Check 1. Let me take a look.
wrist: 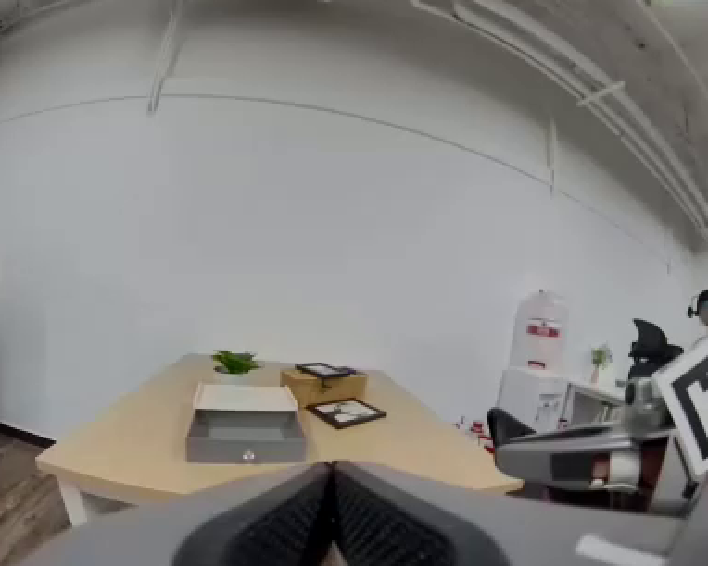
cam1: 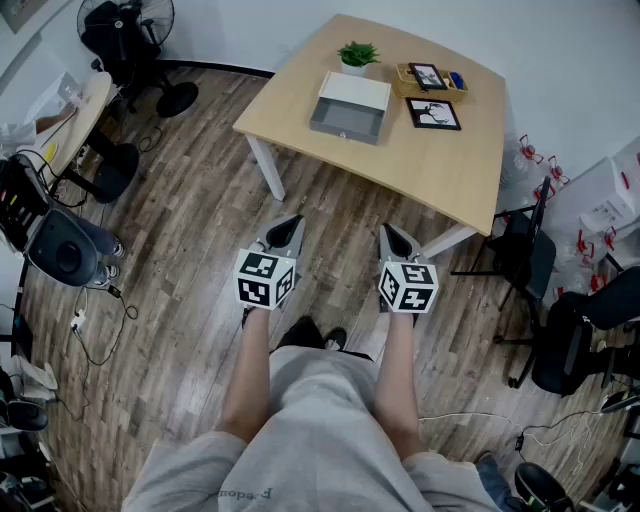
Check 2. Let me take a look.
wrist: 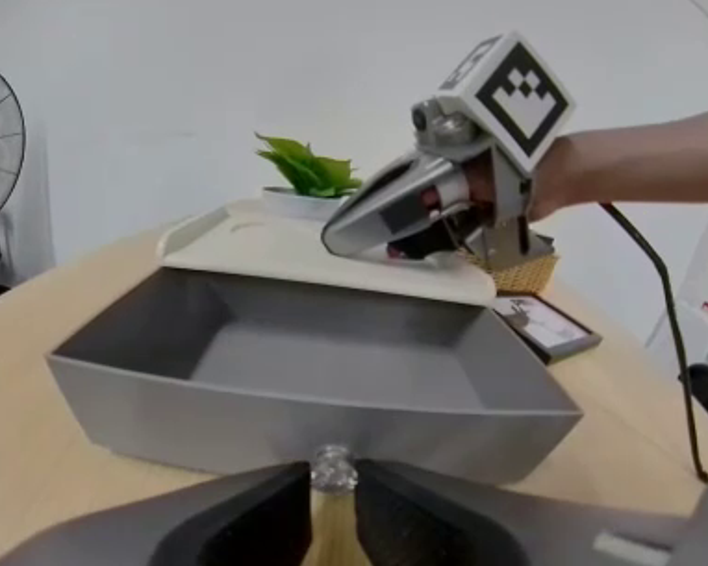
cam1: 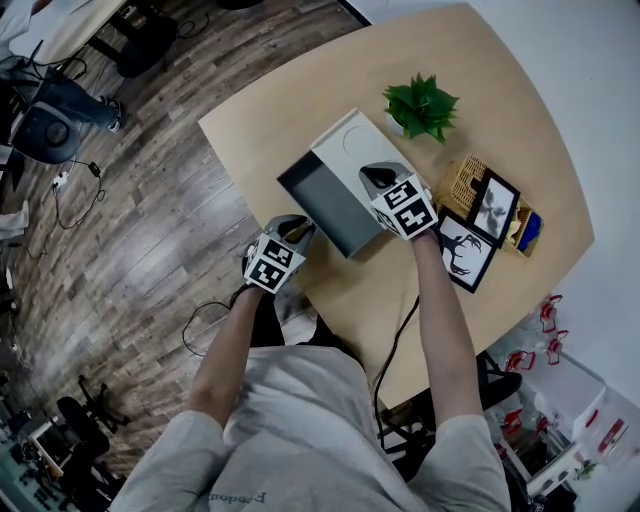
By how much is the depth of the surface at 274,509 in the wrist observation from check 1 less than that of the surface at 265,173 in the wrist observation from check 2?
0.83 m.

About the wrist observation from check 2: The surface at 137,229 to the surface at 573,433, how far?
1.39 m.

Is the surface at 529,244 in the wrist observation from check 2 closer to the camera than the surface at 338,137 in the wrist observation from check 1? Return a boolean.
True

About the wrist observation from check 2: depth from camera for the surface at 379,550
0.07 m.

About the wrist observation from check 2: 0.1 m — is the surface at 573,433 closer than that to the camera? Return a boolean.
False

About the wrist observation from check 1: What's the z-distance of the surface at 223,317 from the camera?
1.27 m.

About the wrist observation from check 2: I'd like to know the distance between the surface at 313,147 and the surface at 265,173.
0.18 m.

